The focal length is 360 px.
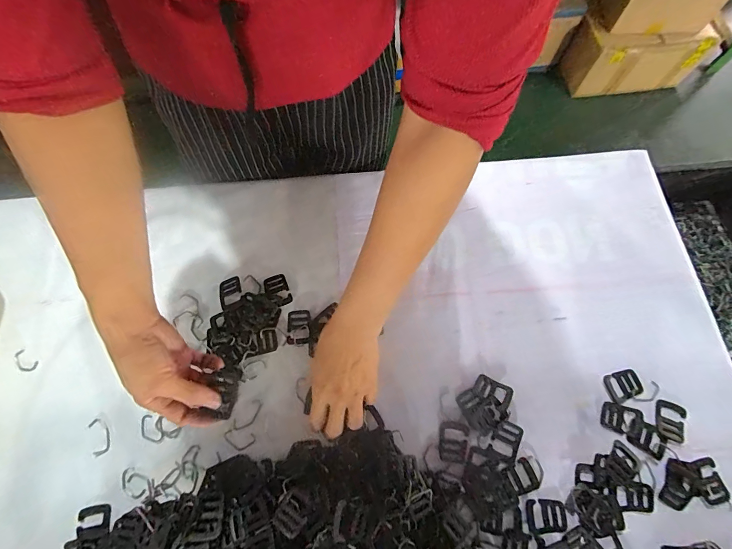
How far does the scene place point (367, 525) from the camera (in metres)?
0.358

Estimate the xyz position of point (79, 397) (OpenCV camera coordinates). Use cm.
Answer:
(-35.4, 15.2, 44.4)

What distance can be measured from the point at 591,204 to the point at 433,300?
0.917 feet

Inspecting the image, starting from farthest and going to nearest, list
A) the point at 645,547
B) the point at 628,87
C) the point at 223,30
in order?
1. the point at 628,87
2. the point at 645,547
3. the point at 223,30

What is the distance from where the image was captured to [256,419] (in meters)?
0.429

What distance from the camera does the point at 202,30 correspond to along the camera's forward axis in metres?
0.322

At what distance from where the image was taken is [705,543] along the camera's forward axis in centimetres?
38.0

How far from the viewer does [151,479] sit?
0.411m

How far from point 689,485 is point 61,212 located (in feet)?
2.221

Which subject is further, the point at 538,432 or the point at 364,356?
the point at 538,432

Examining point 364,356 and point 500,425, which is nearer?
point 364,356

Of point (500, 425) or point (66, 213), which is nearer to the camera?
point (66, 213)

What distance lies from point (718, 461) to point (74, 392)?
75.9cm

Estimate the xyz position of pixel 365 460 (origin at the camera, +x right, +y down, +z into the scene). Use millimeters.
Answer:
(0, 205, 397)

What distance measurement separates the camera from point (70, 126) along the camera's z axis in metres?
0.277

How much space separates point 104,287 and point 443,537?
409 millimetres

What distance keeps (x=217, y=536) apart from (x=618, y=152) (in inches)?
28.46

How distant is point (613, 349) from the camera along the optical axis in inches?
17.79

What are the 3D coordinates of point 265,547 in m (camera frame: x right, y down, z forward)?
(-0.099, 0.268, 0.353)

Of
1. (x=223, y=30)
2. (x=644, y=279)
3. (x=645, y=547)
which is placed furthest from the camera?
(x=644, y=279)

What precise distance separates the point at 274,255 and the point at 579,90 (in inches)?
58.23

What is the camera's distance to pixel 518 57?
0.215 m

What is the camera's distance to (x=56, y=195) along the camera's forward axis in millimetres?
286
